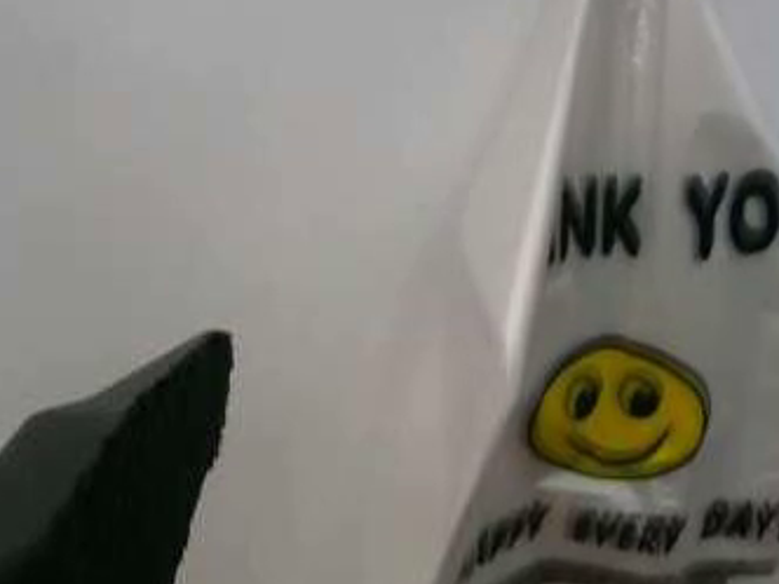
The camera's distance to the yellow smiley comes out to 17 inches.
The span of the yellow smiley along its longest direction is 4 inches.
